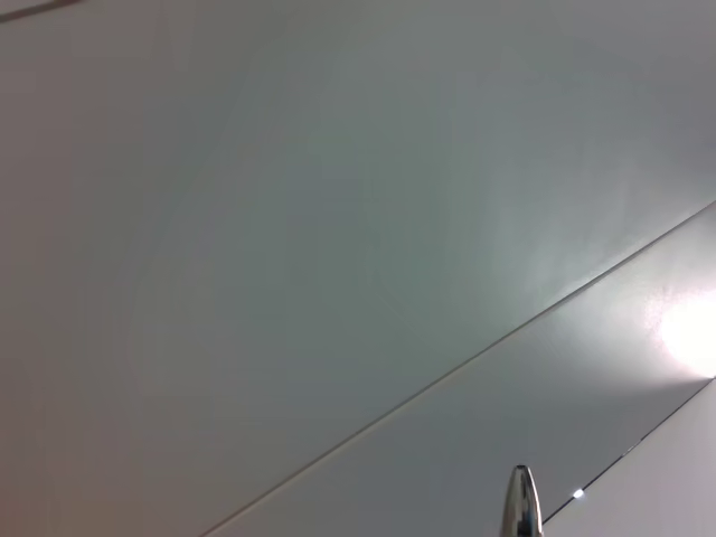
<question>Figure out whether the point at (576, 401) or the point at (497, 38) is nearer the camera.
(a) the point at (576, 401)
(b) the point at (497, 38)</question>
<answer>b</answer>
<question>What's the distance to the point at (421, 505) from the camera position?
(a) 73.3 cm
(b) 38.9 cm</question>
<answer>a</answer>
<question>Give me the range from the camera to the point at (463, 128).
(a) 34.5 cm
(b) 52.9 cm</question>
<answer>b</answer>
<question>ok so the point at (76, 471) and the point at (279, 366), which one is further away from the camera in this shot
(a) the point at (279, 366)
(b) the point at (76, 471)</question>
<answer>a</answer>
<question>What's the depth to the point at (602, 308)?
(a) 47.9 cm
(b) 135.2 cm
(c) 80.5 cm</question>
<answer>c</answer>
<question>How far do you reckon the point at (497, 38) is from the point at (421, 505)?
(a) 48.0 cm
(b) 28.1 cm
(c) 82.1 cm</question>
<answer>a</answer>
